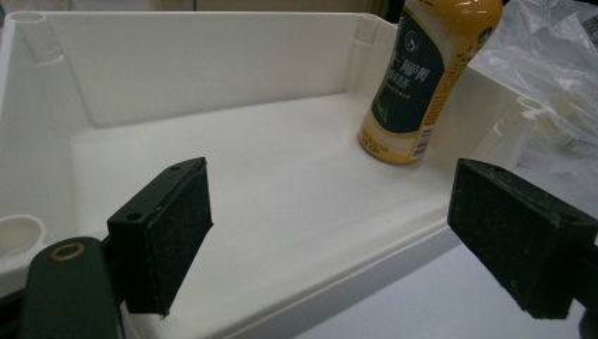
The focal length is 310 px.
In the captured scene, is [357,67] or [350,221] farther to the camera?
[357,67]

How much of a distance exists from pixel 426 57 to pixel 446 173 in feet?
0.34

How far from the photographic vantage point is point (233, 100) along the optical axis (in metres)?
0.29

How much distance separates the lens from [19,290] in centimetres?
6.1

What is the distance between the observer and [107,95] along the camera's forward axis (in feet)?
0.76

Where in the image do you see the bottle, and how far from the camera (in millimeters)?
(415, 78), 222 millimeters

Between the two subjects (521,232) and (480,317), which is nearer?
(521,232)

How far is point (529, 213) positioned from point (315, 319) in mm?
122

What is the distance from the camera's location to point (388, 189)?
0.24 metres

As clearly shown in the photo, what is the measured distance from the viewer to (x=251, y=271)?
0.17m

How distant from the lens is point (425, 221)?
21.9 centimetres

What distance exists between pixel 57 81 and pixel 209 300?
0.18 metres

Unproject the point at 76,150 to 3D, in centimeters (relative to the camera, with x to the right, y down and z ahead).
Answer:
(-15.8, -1.4, 21.5)

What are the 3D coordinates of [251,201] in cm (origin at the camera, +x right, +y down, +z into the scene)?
(-3.3, 2.2, 21.2)

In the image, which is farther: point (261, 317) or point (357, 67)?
point (357, 67)

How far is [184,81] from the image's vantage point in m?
0.26

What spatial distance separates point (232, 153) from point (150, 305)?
0.18 m

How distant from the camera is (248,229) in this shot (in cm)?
19.5
